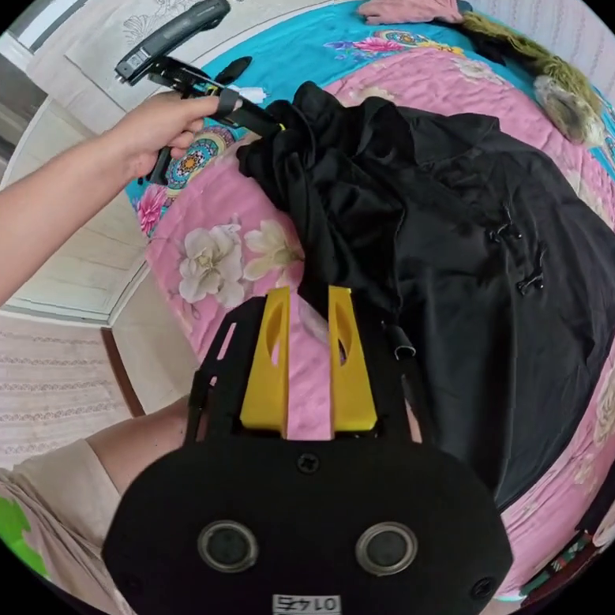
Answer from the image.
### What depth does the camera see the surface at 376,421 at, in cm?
6.2 centimetres from the camera.

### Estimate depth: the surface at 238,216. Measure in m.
The surface at 238,216 sits about 0.298 metres away.

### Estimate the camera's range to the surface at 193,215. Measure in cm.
That's 32.4 centimetres.

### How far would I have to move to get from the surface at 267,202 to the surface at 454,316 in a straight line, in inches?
Straight line: 11.2 inches.

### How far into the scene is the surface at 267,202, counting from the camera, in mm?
It's 288 millimetres away.

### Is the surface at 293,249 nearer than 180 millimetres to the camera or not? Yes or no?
No.

